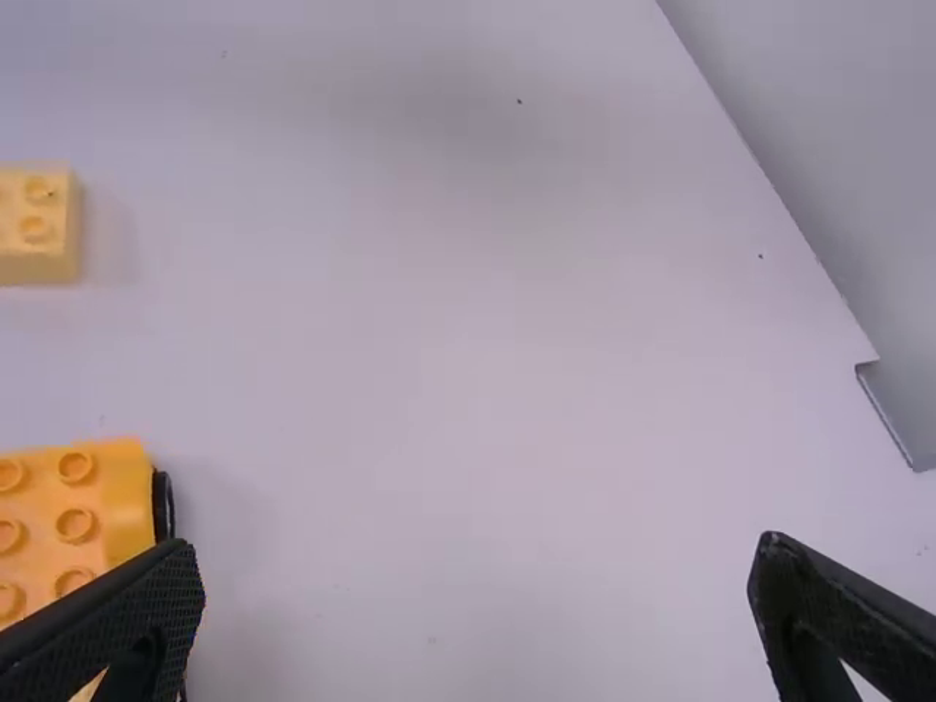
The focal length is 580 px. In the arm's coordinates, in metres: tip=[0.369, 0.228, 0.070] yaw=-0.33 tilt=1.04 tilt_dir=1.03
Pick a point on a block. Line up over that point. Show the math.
Block: at (37, 225)
Going straight down, the gripper lands at: (363, 633)
Error right in the image ≈ -0.124 m
Error up in the image ≈ 0.116 m
Image right, in the arm's axes = (cos(yaw), sin(yaw)) = (cos(-0.33), sin(-0.33)) = (0.946, -0.324)
Image up, in the arm's axes = (-sin(yaw), cos(yaw)) = (0.324, 0.946)
Move = error right × image right + error up × image up = -0.124 × (0.946, -0.324) + 0.116 × (0.324, 0.946) = (-0.080, 0.150) m
Goal = tip + move = (0.369, 0.228) + (-0.080, 0.150) = (0.289, 0.378) m
Distance to move = √((-0.080)² + 0.150²) = 0.170 m
Lined up before moving (within 0.02 m)? 0.170 ≥ 0.02, so no
